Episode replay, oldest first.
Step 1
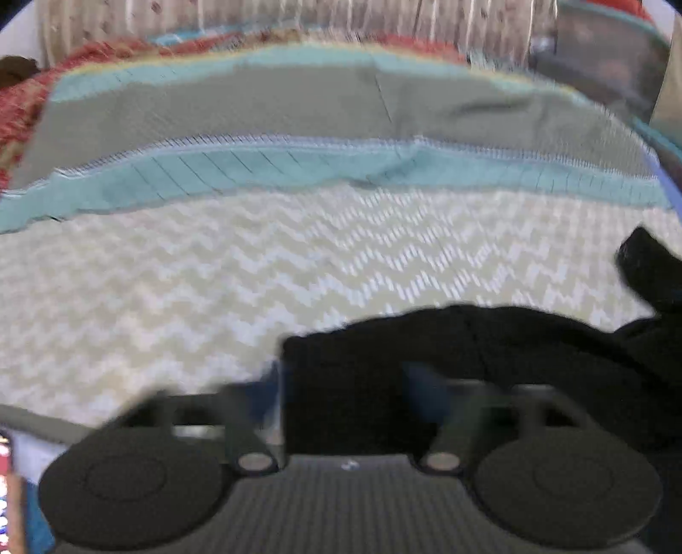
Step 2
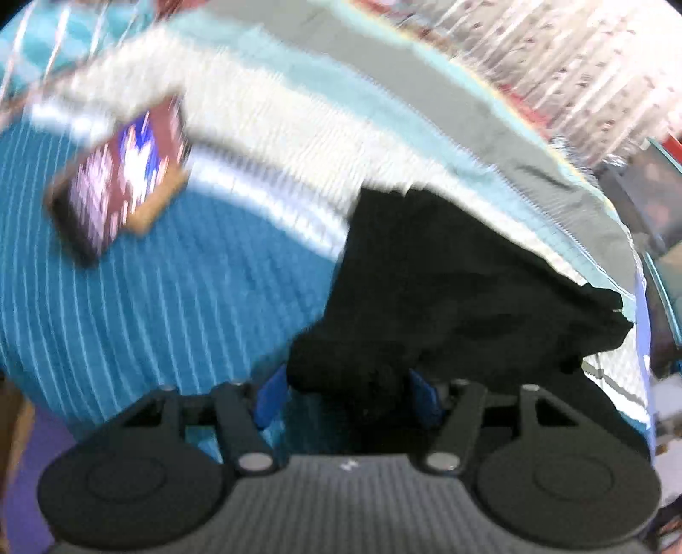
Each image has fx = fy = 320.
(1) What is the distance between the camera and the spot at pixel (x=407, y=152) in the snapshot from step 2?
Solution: 47.5 centimeters.
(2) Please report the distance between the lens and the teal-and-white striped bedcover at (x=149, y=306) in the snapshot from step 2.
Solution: 17.4 centimeters.
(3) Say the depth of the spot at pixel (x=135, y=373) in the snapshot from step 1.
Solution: 18.7 centimeters.
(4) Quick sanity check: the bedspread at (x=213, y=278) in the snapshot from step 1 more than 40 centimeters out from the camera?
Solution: No.
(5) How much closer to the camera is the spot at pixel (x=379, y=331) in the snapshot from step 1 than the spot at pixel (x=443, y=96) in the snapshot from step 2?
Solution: 36.2 centimeters.
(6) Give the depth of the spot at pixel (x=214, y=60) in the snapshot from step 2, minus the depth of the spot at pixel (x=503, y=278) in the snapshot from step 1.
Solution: 9.9 centimeters.
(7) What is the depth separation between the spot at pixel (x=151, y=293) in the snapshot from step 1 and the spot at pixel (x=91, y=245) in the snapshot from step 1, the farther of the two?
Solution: 4.3 centimeters.
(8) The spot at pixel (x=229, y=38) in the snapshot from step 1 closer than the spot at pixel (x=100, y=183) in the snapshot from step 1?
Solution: No.
